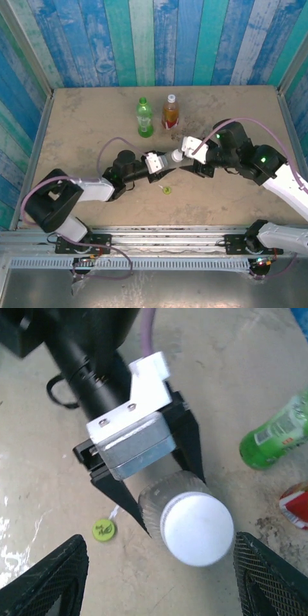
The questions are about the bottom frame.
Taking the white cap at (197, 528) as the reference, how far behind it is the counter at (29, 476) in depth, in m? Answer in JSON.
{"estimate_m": 0.210}
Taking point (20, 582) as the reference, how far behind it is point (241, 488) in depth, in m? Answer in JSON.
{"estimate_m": 0.363}
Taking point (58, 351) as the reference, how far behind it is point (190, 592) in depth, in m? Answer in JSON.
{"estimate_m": 0.130}
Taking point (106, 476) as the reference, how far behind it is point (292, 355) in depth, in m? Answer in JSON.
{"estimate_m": 0.404}
